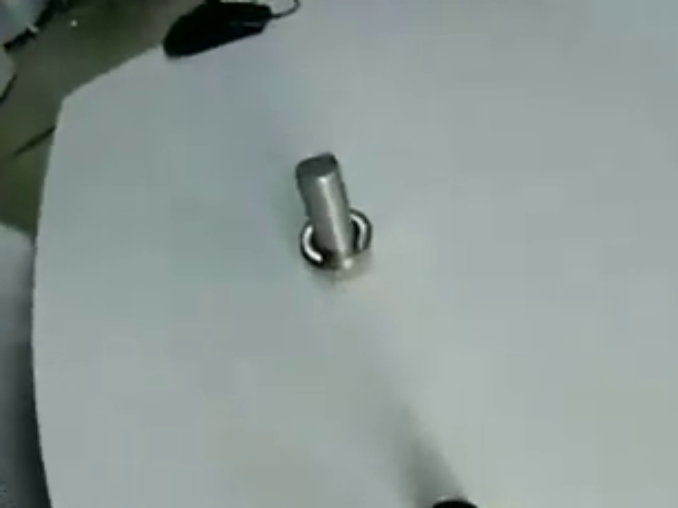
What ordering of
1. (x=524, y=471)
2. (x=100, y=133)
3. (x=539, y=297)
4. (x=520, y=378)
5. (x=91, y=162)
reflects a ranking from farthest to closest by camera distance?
(x=100, y=133)
(x=91, y=162)
(x=539, y=297)
(x=520, y=378)
(x=524, y=471)

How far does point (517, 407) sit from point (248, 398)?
0.410 feet

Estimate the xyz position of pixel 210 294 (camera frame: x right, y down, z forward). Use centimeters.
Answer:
(-7.1, 2.1, 25.1)

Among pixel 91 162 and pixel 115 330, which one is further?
pixel 91 162

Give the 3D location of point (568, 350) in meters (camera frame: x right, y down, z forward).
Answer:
(0.107, 0.044, 0.197)

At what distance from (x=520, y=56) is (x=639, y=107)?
10.5 centimetres

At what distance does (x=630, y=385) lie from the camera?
180 millimetres

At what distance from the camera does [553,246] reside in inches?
9.08

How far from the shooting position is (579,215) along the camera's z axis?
0.240m

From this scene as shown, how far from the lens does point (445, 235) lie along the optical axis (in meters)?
0.246

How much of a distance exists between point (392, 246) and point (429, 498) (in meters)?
0.130

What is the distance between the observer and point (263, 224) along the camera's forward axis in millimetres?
272

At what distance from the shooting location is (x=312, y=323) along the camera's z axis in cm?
22.9

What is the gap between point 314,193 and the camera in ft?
0.647

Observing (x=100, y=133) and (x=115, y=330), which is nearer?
(x=115, y=330)

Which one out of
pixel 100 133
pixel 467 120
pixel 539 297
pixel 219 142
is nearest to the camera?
pixel 539 297

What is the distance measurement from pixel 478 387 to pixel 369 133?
0.182 metres

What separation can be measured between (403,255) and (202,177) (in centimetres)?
15.3

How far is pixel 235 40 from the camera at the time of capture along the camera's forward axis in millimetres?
424

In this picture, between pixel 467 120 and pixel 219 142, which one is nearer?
pixel 467 120

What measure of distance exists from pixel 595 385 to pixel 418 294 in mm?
97

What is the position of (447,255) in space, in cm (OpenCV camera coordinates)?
(5.6, 0.0, 23.8)

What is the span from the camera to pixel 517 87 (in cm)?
31.5
